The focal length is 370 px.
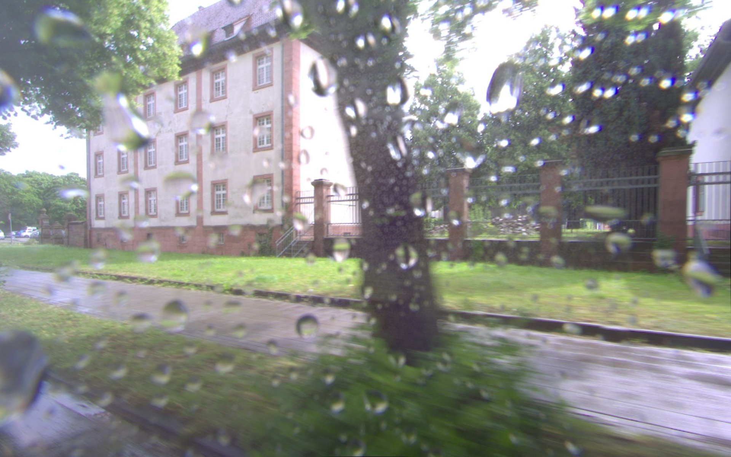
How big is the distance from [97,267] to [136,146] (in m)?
17.9

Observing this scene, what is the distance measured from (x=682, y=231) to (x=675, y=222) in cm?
33

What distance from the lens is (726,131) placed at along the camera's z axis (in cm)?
1314

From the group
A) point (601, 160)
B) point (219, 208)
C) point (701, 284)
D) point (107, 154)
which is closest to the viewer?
point (701, 284)

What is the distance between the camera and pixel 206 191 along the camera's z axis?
23.4m

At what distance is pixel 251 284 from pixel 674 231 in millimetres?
12425

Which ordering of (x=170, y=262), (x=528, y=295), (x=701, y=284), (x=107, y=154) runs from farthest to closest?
(x=107, y=154), (x=170, y=262), (x=701, y=284), (x=528, y=295)

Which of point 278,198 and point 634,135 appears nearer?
point 634,135

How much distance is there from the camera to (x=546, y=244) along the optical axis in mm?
13251

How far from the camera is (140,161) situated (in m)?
27.4

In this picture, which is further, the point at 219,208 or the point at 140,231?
the point at 140,231

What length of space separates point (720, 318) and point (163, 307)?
891 cm

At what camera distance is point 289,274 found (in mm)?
10340

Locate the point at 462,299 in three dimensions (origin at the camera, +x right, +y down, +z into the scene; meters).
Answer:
(1.67, 1.06, 6.50)

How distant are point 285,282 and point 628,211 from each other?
11.8 metres

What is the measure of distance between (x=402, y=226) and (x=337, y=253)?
15.8 meters

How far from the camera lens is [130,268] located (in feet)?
41.7

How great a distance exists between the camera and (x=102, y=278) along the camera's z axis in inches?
448

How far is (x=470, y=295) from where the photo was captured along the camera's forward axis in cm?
681

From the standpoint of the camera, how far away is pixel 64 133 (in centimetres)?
1197

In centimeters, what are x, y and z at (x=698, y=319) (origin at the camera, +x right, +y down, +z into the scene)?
(452, 110, 509)

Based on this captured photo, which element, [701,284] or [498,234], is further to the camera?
[498,234]

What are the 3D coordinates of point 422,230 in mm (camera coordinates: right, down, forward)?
(374, -33, 2470)
